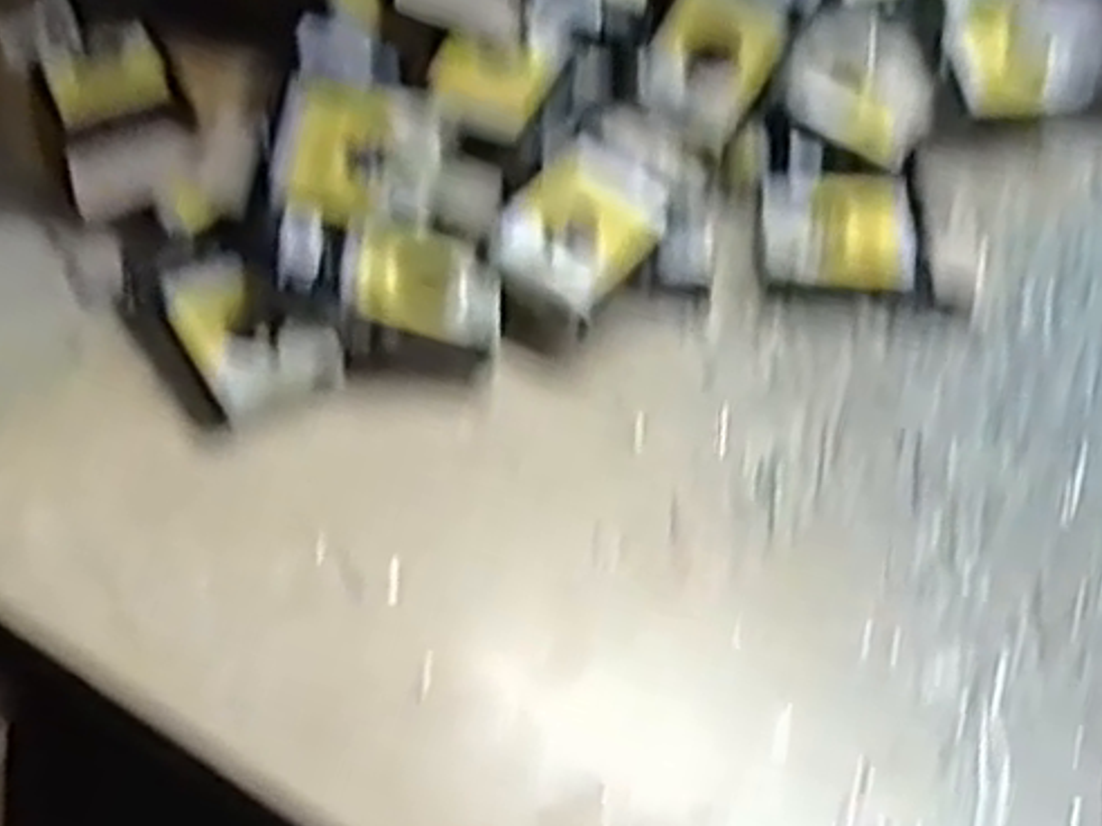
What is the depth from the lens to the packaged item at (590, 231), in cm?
55.2
